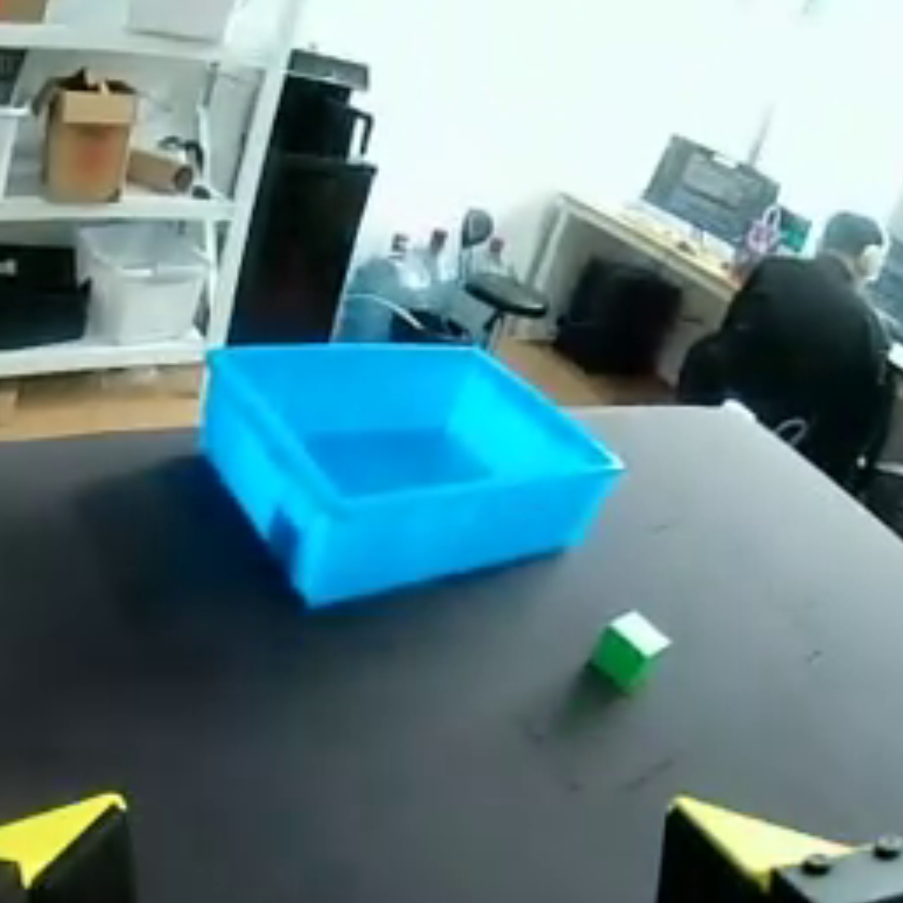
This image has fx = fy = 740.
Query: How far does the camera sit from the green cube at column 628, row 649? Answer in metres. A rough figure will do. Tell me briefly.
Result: In camera coordinates, the green cube at column 628, row 649 has a depth of 0.39 m.
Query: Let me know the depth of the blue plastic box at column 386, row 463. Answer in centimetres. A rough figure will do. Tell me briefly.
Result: The blue plastic box at column 386, row 463 is at a depth of 51 cm.
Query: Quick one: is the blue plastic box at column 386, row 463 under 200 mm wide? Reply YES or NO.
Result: NO
